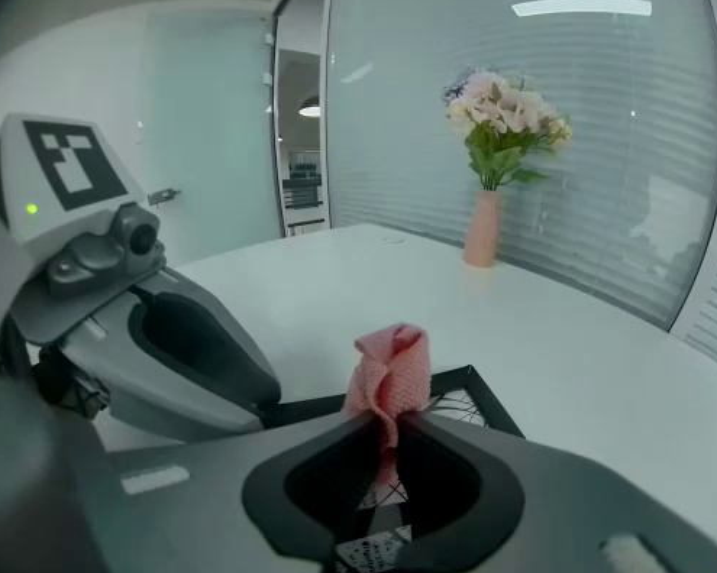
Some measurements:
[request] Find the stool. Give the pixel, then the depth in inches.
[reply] There isn't a stool in this view.
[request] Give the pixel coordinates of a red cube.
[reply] I don't see a red cube.
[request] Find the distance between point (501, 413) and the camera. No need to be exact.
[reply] Around 4 in.
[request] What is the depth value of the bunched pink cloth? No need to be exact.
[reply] Around 4 in.
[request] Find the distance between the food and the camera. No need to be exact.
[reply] The camera can't see the food from here.
